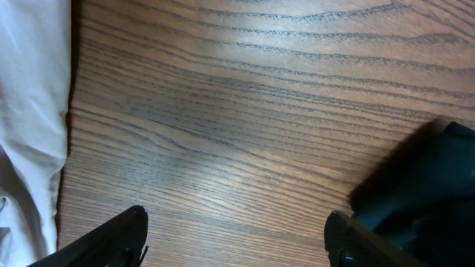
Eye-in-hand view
From the wrist camera, does the dark fabric at (x=419, y=214) show up left or right of the gripper?
right

distance camera the dark fabric at (x=419, y=214)
0.193 m

